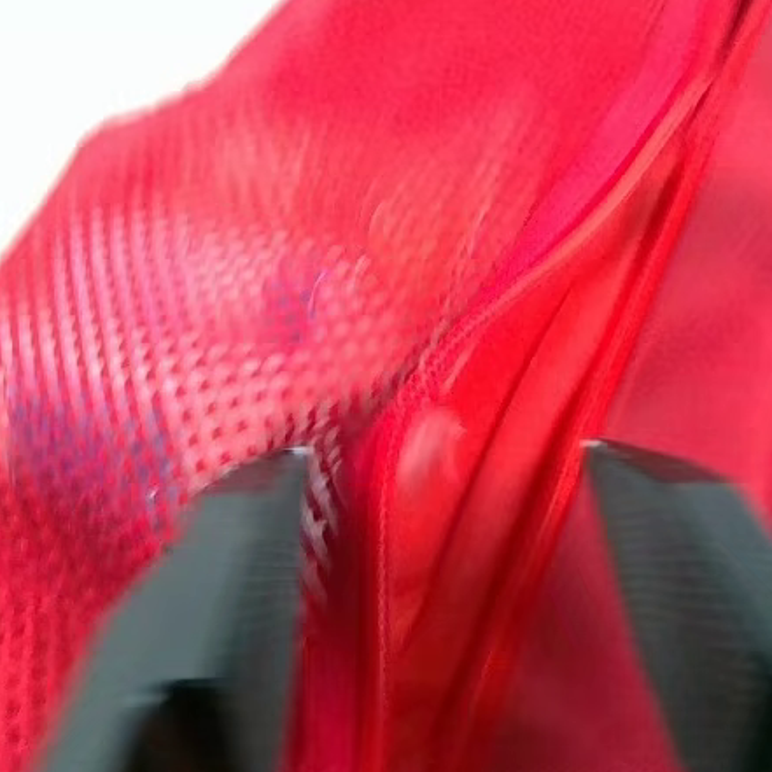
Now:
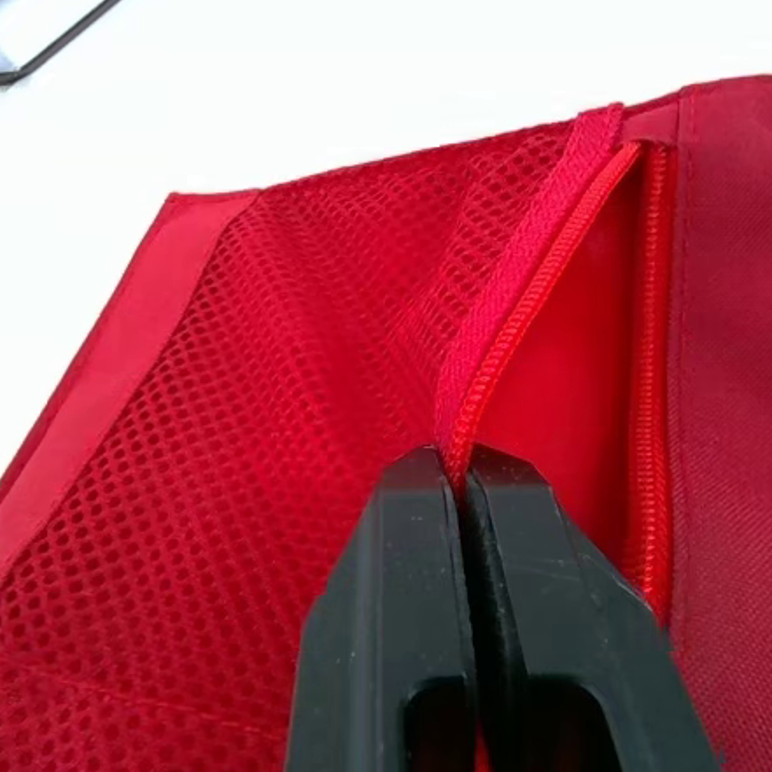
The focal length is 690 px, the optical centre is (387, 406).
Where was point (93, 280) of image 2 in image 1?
out of view
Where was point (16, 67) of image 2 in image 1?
out of view
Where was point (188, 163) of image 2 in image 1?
out of view
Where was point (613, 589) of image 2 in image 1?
on the gripper
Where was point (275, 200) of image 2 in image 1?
out of view
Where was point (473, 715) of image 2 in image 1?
on the gripper
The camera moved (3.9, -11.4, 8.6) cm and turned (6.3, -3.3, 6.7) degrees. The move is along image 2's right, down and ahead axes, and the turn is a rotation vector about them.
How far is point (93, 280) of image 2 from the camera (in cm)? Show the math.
Same point in image 1: out of view, so can't triangulate
Estimated depth ≈ 20.9 cm
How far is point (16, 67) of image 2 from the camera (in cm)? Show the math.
Same point in image 1: out of view, so can't triangulate
Estimated depth ≈ 34.1 cm
